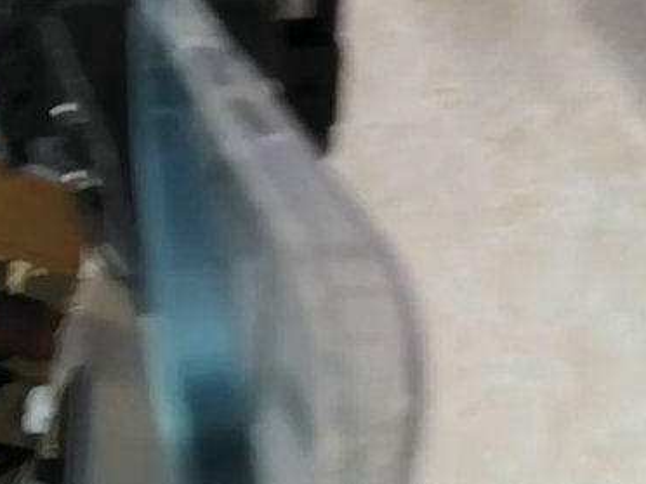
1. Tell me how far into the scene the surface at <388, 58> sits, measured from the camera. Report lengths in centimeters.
Looks like 51.1 centimeters.
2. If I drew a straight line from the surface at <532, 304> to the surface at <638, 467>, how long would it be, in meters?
They're about 0.086 meters apart.
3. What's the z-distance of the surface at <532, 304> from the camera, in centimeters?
Estimated at 33.7 centimeters.
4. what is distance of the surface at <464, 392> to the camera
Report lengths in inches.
Somewhere near 14.1 inches.
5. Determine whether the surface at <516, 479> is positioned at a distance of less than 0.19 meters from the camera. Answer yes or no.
No.
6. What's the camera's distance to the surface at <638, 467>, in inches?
Somewhere near 10.6 inches.
